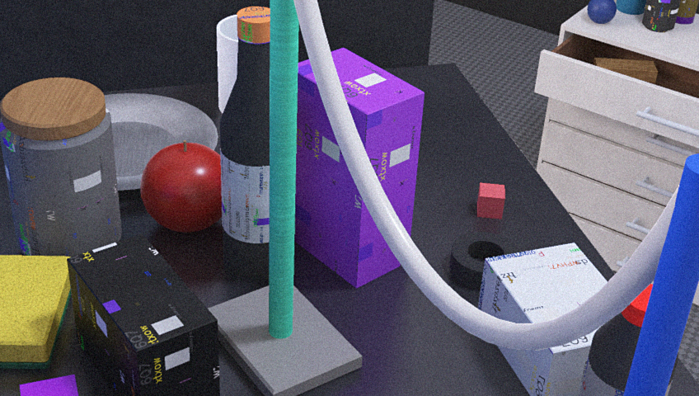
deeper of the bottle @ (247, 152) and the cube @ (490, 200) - the cube
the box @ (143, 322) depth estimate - 28.1 inches
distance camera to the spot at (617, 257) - 87.2 inches
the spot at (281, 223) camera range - 29.4 inches
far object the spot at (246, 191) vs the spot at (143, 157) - the spot at (143, 157)
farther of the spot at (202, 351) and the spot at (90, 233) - the spot at (90, 233)
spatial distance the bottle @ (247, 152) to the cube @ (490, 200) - 10.4 inches
